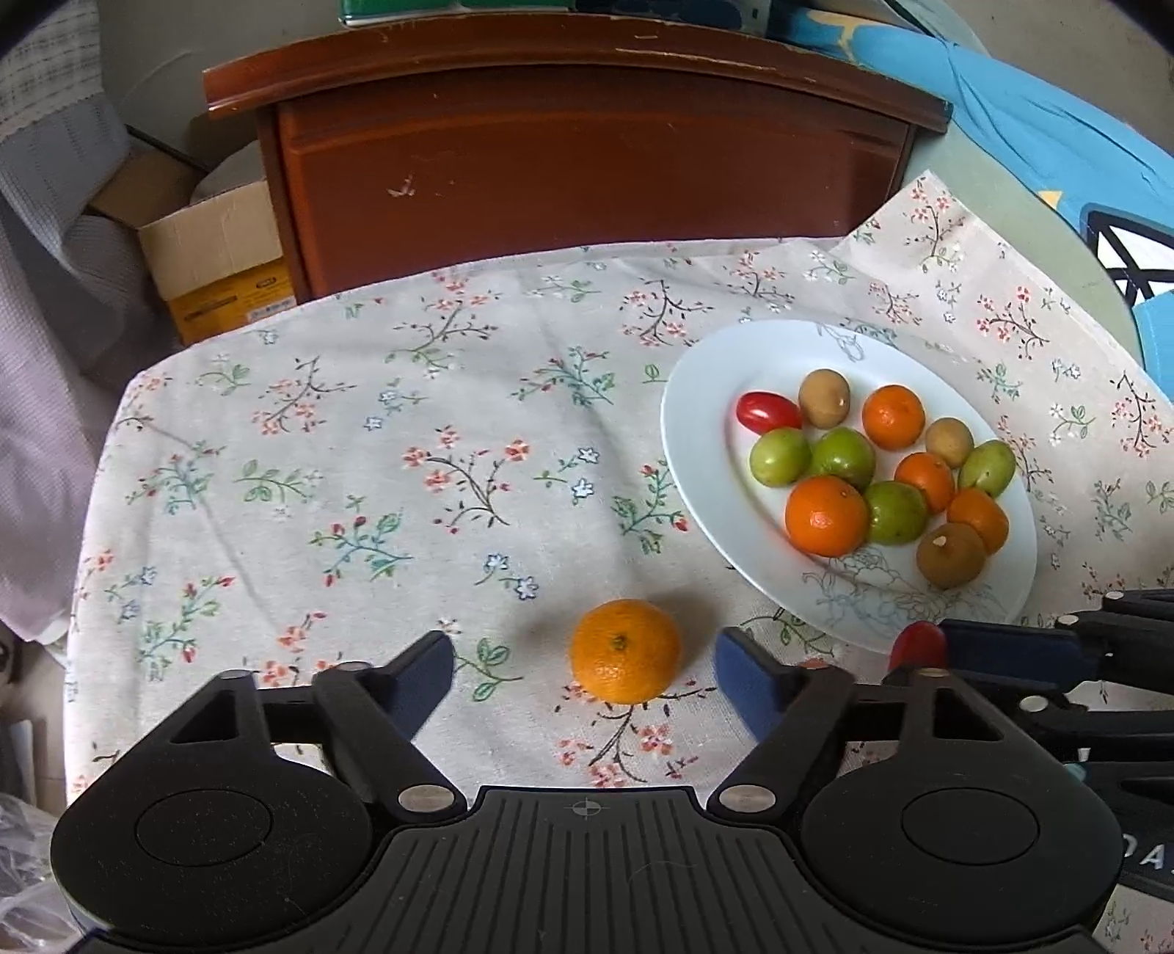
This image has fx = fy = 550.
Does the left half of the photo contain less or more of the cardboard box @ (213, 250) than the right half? more
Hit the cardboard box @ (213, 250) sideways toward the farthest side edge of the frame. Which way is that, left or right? right
